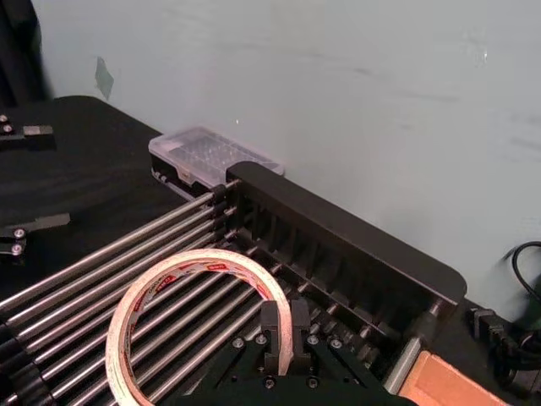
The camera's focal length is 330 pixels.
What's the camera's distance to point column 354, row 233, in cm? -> 25.3 centimeters
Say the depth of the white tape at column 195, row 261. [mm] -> 189 millimeters
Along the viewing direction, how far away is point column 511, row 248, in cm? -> 27.3 centimeters
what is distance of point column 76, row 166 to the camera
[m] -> 0.460 meters
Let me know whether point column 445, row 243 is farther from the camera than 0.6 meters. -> no
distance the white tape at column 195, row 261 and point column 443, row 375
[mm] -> 187 millimeters
